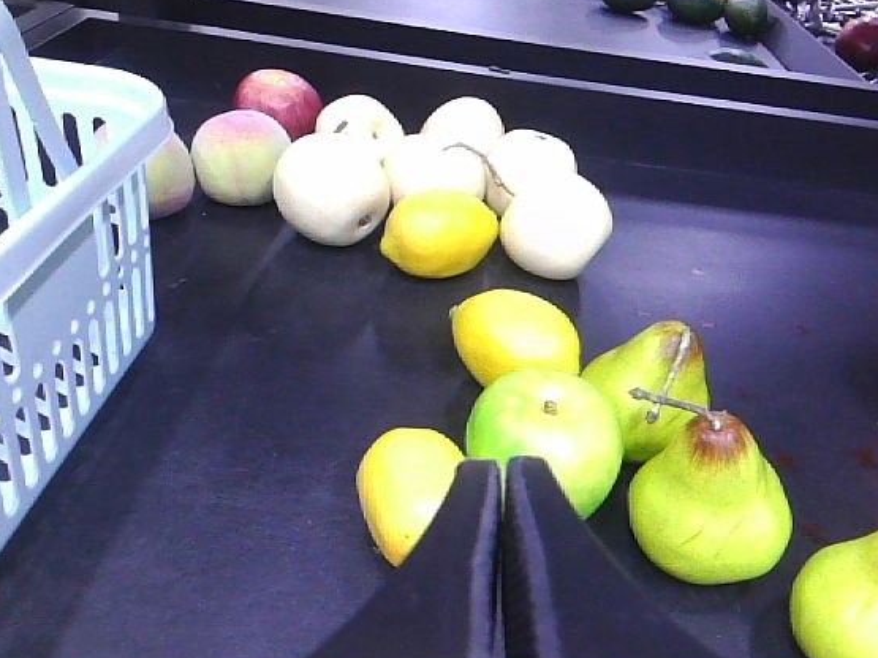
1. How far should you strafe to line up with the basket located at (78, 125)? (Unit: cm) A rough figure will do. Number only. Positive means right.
-23
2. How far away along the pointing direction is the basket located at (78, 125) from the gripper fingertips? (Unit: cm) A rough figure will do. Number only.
35
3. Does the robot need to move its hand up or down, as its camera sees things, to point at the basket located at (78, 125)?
up
